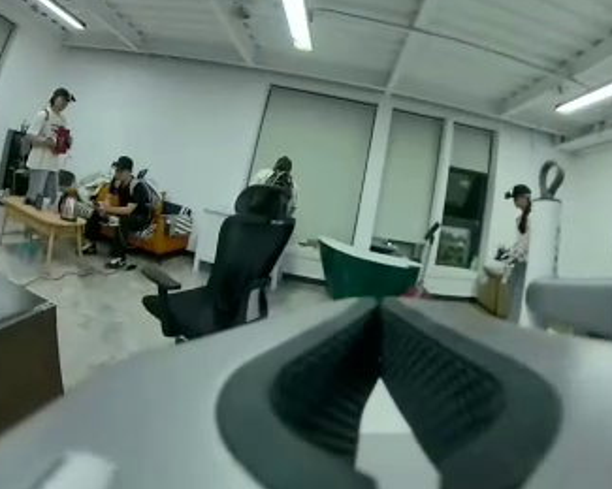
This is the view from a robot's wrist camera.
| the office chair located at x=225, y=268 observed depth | 126.1 cm. |
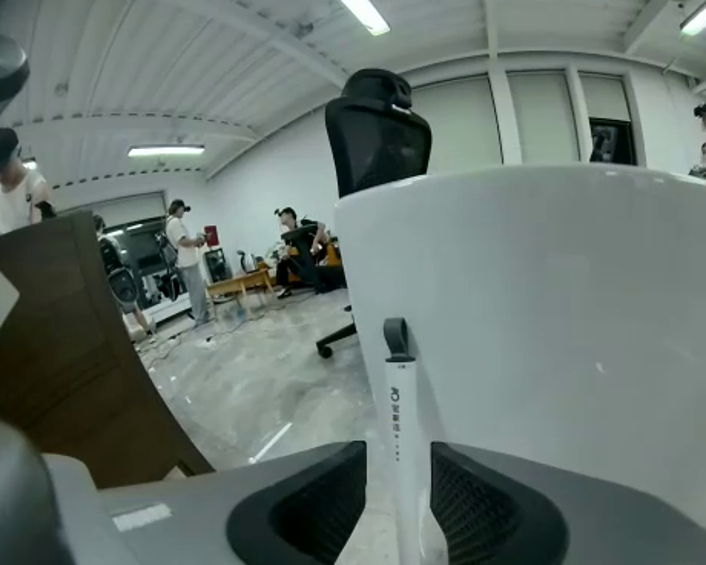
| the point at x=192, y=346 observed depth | 190.5 cm. |
